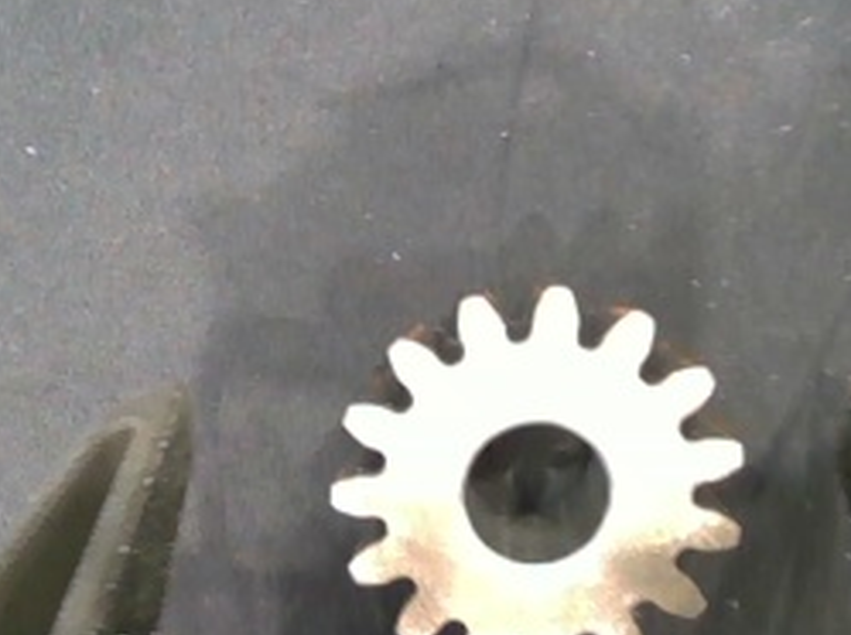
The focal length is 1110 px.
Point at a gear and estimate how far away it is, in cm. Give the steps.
Location: (538, 380)
Edges: (357, 477), (692, 492)
Span in the image = sqrt((692 - 357)^2 + (492 - 477)^2) = 335 px
Real span ≈ 3.7 cm
Depth = focal length * real span / span in the image = 1110 * 3.7 / 335 = 12.3 cm
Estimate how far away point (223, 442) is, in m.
0.139
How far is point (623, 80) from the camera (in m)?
0.127
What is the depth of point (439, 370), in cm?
12.3
